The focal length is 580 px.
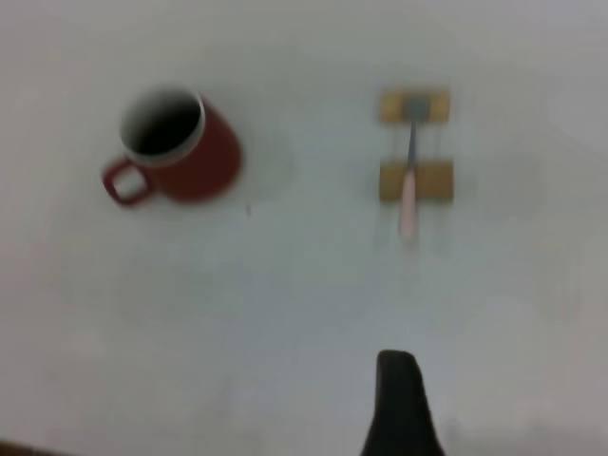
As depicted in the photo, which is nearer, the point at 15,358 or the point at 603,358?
the point at 603,358

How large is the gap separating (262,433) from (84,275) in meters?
0.22

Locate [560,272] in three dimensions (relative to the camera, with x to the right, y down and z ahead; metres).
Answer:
(0.203, 0.031, 0.454)

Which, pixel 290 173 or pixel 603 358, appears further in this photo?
pixel 290 173

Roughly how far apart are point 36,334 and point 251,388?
0.686 feet

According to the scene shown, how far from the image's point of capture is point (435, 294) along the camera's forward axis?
467 mm

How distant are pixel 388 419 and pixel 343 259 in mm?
399

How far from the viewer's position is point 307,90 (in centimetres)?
56.4

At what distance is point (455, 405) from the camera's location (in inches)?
17.13

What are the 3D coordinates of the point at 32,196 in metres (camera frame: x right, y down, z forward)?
(-0.265, -0.037, 0.582)

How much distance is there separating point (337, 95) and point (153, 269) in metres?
0.24

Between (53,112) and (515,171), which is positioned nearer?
(515,171)

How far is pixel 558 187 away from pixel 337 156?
0.19 meters

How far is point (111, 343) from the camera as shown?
20.05 inches

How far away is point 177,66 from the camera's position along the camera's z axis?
0.61 m

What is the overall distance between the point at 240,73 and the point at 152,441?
0.35 m

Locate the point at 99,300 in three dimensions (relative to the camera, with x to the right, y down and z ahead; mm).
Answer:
(-180, 61, 526)

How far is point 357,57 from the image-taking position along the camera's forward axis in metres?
0.57

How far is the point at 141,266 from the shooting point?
529 mm

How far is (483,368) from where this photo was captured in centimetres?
44.0

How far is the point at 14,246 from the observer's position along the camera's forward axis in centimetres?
56.5
